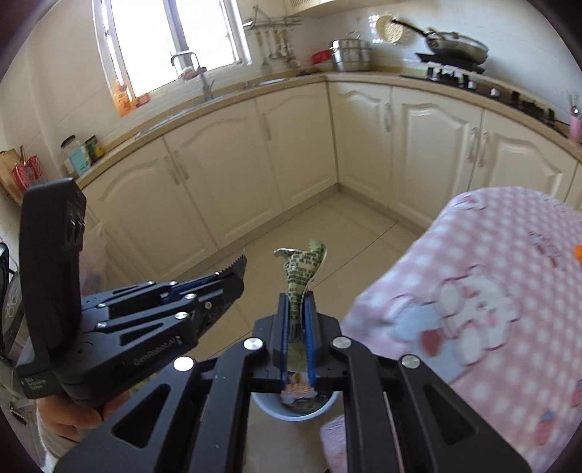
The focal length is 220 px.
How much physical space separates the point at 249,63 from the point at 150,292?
1654 mm

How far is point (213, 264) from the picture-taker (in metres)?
1.207

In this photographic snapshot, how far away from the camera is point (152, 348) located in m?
0.077

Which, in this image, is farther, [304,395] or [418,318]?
[304,395]

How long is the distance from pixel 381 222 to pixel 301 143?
629 millimetres

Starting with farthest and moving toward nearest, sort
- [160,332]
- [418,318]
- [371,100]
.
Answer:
[371,100]
[418,318]
[160,332]

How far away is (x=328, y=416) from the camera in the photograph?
605 millimetres

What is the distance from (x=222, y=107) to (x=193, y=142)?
0.190 meters

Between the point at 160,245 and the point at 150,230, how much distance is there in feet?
0.316

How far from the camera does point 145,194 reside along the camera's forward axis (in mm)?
787

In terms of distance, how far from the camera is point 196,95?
110.2 cm

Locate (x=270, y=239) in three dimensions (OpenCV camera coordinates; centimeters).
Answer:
(-13.4, -2.0, 127.6)

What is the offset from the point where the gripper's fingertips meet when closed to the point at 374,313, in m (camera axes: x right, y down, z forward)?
(0.066, 0.022, 0.042)

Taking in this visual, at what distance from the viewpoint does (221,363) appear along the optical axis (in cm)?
6.6

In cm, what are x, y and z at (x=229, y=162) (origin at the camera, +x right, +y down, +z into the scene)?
(-29.3, -36.6, 95.0)

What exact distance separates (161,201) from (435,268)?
100.1 cm

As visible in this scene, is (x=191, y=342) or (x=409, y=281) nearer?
(x=191, y=342)

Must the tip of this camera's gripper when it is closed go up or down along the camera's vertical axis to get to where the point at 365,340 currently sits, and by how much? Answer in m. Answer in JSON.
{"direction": "down", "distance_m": 0.049}

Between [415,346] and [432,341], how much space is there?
0.044 feet

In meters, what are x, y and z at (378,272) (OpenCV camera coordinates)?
(0.398, 0.137, 0.997)

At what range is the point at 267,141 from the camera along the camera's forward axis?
99.9 centimetres

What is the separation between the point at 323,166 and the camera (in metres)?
1.300

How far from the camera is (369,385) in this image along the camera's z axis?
0.184 feet

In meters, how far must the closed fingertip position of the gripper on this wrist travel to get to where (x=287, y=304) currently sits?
0.022

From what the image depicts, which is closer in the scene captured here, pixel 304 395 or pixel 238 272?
pixel 238 272

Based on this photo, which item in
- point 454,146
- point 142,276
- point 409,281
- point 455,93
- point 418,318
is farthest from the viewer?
point 142,276

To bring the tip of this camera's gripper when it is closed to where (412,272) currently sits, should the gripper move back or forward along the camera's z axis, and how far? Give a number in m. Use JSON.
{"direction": "forward", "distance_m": 0.041}
